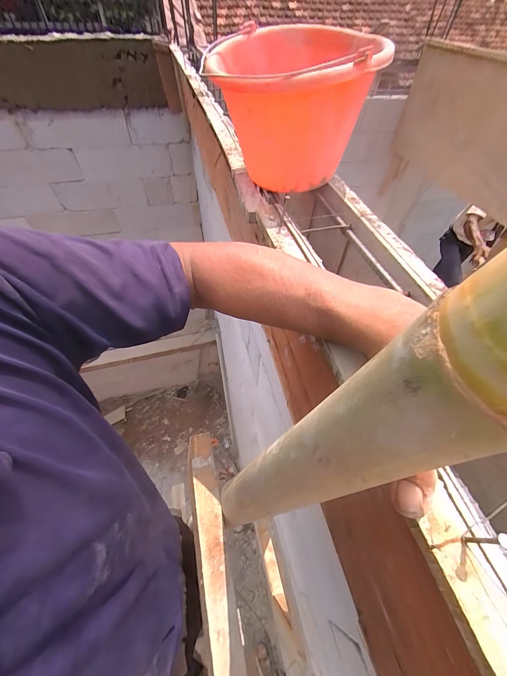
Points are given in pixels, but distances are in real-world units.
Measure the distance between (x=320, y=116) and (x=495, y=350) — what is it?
401mm

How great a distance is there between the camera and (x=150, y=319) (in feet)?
0.871

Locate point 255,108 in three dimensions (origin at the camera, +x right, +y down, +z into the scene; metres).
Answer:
(0.003, -0.293, 0.343)

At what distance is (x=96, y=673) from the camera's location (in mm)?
188

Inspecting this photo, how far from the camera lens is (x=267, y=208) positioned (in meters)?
0.413

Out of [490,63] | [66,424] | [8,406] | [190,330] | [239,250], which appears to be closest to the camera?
[8,406]

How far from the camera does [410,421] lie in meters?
0.114

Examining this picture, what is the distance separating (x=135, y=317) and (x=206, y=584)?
0.349 meters

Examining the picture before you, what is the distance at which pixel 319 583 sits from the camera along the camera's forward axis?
98.4 centimetres

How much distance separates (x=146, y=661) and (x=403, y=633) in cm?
25.3

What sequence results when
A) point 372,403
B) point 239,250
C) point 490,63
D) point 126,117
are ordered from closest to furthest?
point 372,403 < point 239,250 < point 490,63 < point 126,117

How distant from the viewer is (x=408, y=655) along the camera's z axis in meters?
0.258

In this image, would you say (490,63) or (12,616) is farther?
(490,63)

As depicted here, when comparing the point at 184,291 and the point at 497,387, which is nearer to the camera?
the point at 497,387

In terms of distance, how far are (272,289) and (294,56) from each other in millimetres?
465

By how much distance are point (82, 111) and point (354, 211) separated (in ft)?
6.461

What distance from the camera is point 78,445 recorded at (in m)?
0.203

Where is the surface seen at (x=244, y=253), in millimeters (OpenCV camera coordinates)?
(-9, -86, 275)

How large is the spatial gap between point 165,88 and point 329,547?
251.6 cm

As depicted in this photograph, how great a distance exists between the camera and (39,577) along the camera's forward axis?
0.155 meters

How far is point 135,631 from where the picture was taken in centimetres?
24.8

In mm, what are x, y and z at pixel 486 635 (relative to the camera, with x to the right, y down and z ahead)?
(123, 156, 141)
